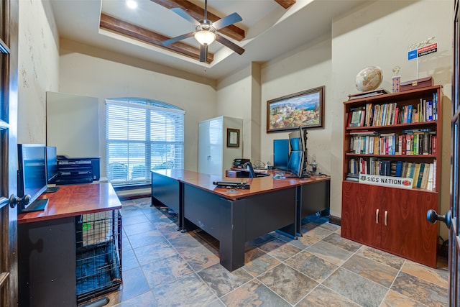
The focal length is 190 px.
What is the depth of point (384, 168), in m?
2.338
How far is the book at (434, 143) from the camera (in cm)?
198.6
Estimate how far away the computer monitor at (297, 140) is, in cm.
309.8
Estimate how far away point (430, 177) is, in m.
2.010
